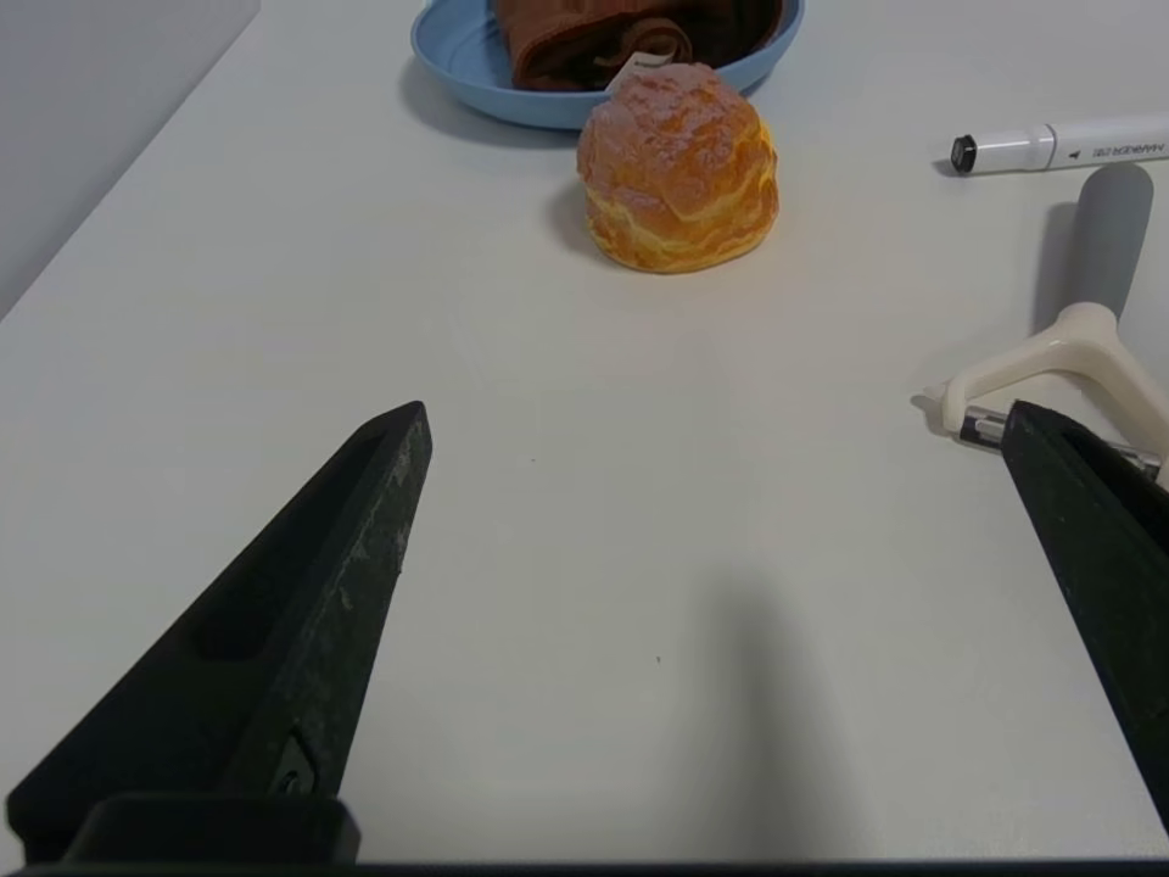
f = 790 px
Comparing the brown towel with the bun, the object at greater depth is the brown towel.
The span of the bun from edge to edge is 6.8 centimeters.
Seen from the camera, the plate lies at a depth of 41.8 centimeters.
